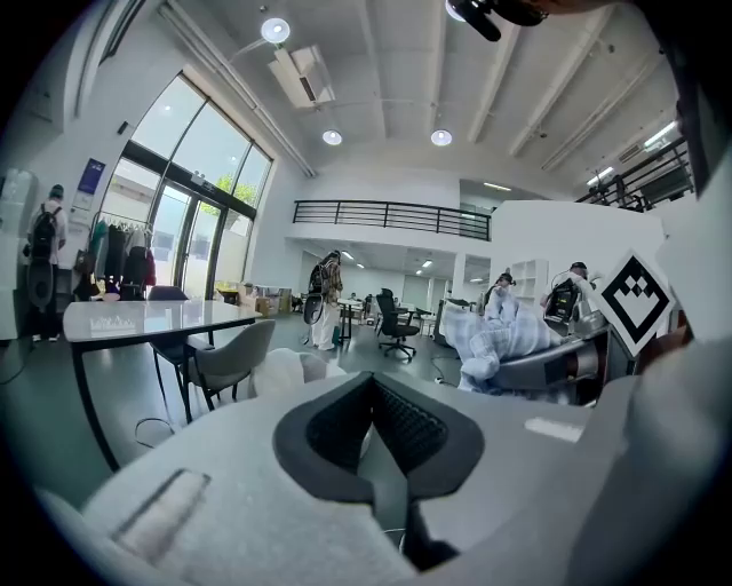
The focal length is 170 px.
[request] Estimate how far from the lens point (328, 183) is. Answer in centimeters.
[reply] 499.5 centimeters
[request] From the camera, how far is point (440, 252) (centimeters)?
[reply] 442.8 centimeters
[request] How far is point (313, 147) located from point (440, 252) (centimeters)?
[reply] 554.5 centimeters
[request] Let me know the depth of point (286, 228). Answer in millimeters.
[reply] 4939 millimeters
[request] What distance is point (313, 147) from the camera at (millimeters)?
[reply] 4885 millimeters
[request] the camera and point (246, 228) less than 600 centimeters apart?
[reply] yes
